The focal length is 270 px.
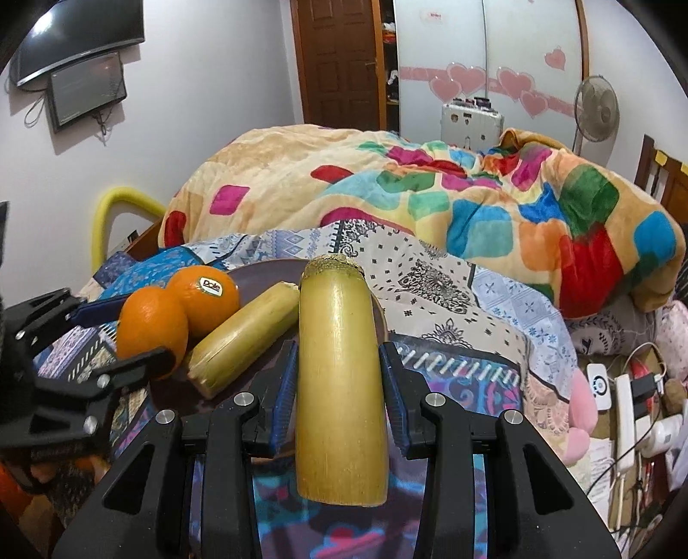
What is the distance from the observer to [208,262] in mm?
408

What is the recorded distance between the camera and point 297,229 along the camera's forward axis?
0.41 metres

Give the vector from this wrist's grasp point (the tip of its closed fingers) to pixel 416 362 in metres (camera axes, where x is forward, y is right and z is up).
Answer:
(0.054, 0.058, -0.020)

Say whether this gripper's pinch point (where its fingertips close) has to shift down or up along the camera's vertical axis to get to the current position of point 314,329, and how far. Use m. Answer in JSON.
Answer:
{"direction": "up", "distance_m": 0.018}

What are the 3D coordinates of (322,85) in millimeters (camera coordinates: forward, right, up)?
(2022, -128, 1915)

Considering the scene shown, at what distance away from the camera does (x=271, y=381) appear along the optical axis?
0.09 meters

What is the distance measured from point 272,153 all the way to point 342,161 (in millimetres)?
195

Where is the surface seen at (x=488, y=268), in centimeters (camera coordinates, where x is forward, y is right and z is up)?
(35.4, 22.9, 2.5)

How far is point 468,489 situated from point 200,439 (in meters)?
0.07

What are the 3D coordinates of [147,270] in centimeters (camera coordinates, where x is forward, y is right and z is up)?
(31.1, -26.9, 2.2)

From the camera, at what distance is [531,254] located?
0.34 meters

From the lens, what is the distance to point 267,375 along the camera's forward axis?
3.54 inches

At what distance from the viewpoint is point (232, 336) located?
6.65 inches

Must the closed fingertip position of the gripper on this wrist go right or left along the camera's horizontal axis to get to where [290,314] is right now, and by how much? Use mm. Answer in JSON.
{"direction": "left", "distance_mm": 36}

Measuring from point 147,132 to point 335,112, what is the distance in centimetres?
179.2

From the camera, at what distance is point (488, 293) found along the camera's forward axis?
33.7 centimetres

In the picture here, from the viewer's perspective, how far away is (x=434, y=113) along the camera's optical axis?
4.803ft

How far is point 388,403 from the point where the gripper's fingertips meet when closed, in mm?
46

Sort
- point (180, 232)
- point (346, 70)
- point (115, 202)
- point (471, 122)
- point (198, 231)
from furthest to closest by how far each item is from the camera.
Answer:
point (346, 70) > point (471, 122) > point (115, 202) > point (180, 232) > point (198, 231)

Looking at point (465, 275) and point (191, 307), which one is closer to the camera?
point (191, 307)

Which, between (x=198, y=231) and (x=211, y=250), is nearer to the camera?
(x=211, y=250)

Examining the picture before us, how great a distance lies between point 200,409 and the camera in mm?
157

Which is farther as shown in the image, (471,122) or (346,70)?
(346,70)

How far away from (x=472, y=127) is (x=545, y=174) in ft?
3.25

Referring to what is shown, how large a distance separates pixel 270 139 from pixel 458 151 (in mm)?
636

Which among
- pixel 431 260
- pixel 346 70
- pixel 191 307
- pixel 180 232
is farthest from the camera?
pixel 346 70

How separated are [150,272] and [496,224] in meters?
0.54
